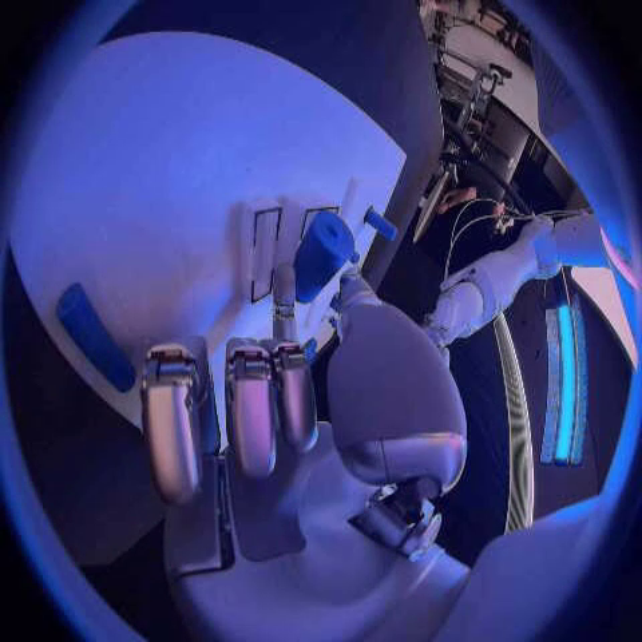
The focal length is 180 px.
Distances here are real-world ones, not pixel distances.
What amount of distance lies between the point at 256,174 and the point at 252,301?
67 millimetres

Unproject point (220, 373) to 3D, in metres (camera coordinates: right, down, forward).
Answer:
(-0.089, 0.040, 0.149)

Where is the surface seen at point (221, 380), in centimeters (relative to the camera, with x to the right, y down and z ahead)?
(-9.1, 4.6, 15.5)

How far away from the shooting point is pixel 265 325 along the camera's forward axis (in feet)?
0.573

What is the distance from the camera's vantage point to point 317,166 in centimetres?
11.2

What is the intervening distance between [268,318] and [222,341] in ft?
0.164

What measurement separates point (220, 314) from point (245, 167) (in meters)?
0.079

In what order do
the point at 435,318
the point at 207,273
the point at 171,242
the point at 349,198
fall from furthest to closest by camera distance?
the point at 435,318
the point at 349,198
the point at 207,273
the point at 171,242

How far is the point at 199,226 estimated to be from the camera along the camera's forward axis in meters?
0.074

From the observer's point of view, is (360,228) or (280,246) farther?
(360,228)

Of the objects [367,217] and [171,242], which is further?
[367,217]

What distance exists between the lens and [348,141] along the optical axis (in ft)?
0.388

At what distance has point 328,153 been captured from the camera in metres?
0.112

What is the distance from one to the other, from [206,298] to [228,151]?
6.9cm

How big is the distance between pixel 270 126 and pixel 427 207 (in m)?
1.774

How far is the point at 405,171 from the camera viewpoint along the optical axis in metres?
0.267

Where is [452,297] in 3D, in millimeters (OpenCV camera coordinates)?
(268, -35, 297)

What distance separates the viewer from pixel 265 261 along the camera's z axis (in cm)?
11.0

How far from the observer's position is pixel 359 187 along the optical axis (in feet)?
0.557

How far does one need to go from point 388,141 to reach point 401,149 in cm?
6.5

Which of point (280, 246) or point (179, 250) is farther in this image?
point (280, 246)

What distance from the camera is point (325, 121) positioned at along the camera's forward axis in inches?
3.62

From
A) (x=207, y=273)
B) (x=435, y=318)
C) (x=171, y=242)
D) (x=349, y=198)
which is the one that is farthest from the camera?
(x=435, y=318)
